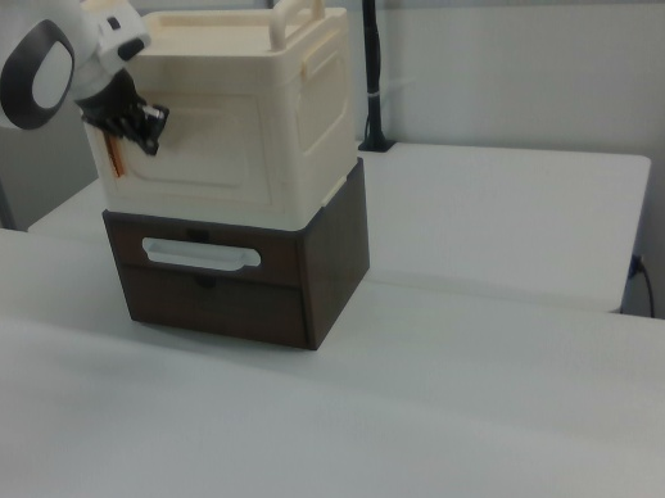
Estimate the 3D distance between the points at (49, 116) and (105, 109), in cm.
13.6
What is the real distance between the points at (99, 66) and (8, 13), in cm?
13.5
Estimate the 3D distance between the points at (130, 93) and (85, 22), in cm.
11.9
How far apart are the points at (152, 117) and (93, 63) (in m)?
0.133
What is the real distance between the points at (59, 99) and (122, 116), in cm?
18.0
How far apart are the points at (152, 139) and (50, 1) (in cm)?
26.7
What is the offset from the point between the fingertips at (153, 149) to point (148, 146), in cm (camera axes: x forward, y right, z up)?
-2.6, -0.3, -0.2
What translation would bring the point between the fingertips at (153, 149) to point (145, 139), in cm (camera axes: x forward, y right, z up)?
-4.9, -0.3, 0.4
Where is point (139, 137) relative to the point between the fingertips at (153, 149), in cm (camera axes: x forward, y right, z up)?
-5.1, -1.2, 0.5
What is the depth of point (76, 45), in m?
0.861
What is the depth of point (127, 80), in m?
0.963
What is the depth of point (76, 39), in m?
0.857
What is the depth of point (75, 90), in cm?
91.2
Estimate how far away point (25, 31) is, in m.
0.792
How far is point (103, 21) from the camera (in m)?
0.915
